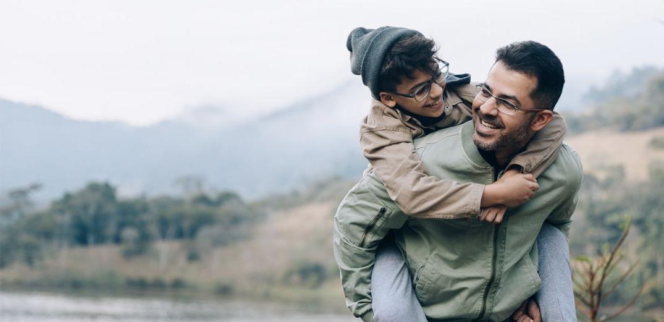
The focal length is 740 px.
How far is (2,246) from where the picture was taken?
42.0m

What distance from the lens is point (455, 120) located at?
2.07 m

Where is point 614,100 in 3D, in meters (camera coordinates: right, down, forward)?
(27.32, -5.84, 71.56)

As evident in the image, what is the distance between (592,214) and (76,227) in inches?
1128

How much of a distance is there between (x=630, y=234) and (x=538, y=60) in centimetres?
3274

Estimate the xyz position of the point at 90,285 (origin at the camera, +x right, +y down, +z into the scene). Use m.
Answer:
(-14.04, 7.25, 43.09)

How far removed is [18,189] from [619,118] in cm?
4363

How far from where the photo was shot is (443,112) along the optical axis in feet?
6.76

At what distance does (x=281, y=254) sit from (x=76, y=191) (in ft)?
43.0

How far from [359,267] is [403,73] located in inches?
21.1

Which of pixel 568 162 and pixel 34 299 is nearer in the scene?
pixel 568 162

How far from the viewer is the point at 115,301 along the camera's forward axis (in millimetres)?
33594

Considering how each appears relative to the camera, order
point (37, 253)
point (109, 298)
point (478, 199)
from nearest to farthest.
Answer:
point (478, 199)
point (109, 298)
point (37, 253)

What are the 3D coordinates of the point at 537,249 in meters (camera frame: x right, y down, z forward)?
(0.56, 0.24, 2.01)

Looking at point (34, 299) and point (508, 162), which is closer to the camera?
point (508, 162)

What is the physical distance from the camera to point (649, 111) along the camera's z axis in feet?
178

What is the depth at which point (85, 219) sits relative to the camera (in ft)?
142

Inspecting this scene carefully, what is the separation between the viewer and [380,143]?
74.9 inches

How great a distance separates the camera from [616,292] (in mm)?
29047

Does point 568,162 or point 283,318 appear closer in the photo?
point 568,162

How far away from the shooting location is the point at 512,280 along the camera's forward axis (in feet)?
6.22

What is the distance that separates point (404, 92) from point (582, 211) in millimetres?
37143

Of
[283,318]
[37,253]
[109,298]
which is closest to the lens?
[283,318]
